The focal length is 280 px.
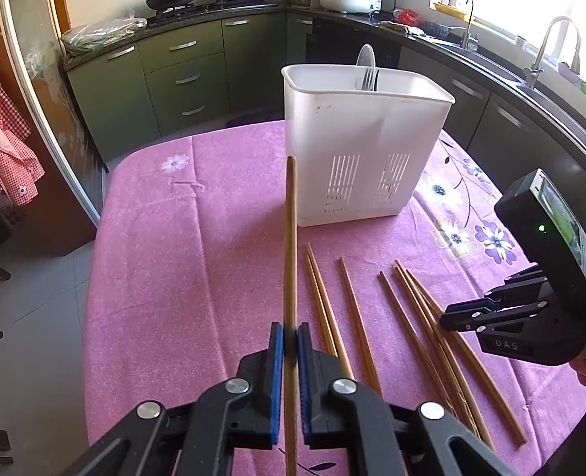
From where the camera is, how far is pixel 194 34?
1.159 m

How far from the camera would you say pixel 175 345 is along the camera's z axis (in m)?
0.220

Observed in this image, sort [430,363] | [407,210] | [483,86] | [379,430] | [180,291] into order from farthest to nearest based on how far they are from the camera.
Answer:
[483,86] → [407,210] → [180,291] → [430,363] → [379,430]

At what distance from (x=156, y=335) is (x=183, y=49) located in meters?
1.562

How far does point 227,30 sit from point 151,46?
429 mm

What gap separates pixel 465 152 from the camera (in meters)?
0.424

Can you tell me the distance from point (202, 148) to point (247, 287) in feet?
0.810

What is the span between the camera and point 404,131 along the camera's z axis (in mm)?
215

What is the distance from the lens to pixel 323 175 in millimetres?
242

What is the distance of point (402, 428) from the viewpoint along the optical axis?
6.2 cm

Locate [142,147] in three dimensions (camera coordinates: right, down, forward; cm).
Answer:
(-93.4, -59.2, 152.9)

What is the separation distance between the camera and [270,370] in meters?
0.086

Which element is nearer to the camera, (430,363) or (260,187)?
(430,363)

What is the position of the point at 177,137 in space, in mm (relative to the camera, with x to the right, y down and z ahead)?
(-736, -662, 1628)

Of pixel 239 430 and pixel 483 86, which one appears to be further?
pixel 483 86

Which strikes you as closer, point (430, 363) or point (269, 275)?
point (430, 363)

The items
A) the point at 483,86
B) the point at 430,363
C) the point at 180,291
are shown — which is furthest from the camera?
the point at 483,86

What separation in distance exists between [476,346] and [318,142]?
0.799ft

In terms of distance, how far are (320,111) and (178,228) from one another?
0.202 m

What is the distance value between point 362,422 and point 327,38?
59.70 inches

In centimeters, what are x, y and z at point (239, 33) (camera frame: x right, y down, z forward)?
(-29.3, -118.6, 128.1)

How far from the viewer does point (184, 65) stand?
127.9 cm

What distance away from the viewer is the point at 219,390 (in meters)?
0.072
